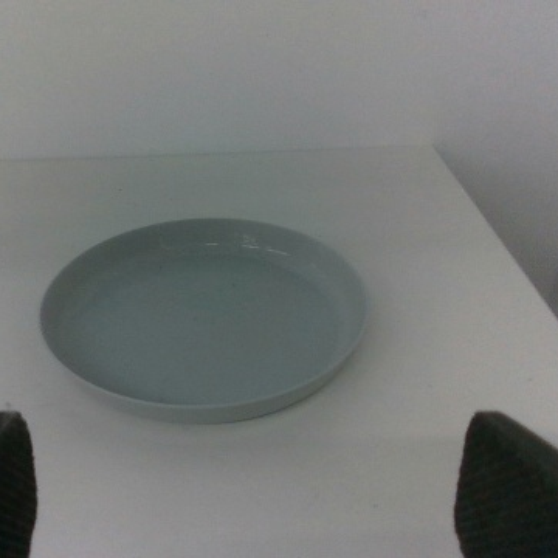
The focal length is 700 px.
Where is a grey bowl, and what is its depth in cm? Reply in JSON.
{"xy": [202, 316], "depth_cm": 40.6}
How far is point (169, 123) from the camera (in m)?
0.611
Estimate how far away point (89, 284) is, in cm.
42.8
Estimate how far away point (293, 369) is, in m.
0.366
